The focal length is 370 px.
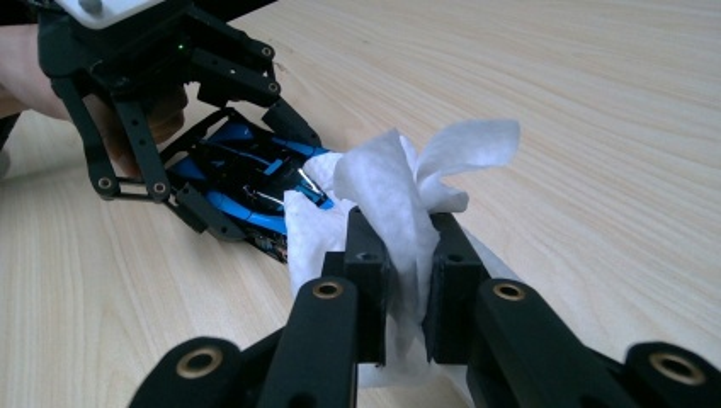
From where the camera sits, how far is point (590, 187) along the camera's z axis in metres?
0.189

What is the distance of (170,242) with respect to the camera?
0.727 feet

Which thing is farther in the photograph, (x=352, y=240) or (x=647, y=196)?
(x=647, y=196)

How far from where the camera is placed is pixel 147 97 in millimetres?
189

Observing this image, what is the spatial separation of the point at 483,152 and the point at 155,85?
0.172 metres

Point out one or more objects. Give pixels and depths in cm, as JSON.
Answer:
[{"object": "crumpled white wipe", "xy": [400, 182], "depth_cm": 9.1}]

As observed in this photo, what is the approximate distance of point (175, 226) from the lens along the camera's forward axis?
0.229 metres

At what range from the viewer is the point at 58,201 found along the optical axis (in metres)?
0.272

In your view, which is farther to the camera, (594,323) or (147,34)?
(147,34)

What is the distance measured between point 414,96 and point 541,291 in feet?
0.573

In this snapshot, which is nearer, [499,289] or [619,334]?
[499,289]

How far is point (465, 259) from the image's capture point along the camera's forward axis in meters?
0.075

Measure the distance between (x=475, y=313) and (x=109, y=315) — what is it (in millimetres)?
200

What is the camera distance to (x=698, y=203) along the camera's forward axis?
0.171m

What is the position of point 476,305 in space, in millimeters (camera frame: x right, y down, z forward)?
(21, 19, 68)

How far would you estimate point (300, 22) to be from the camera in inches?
17.17

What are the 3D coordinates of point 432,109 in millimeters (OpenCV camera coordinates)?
(52, -67, 262)
